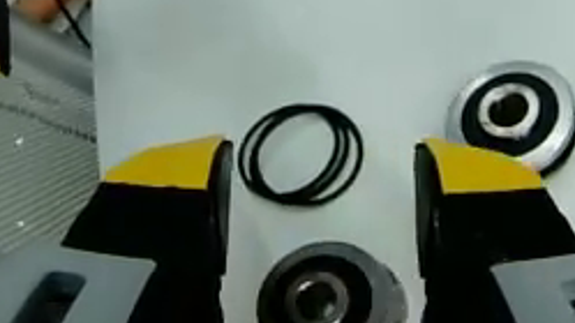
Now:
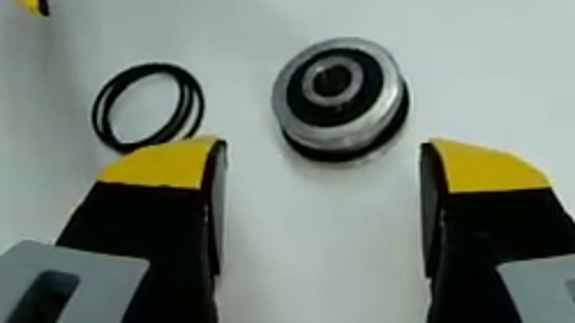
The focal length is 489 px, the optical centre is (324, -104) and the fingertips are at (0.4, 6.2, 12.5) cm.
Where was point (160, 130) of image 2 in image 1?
[320, 174]
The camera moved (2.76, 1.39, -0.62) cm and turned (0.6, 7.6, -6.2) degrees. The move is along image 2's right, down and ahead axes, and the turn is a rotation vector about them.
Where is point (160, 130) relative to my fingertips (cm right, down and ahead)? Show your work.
Match in image 1: (320, 174)
Lens distortion: too large to triangulate
Depth ~ 15.9 cm
Right of the camera ~ -6.0 cm
Down from the camera ~ 8.6 cm
From the fingertips = (right, down, depth) - fingertips = (-6.0, 8.6, 15.9) - (0.4, 6.2, 12.5) = (-6.4, 2.4, 3.4) cm
Would closing now pinch that exact spot? no
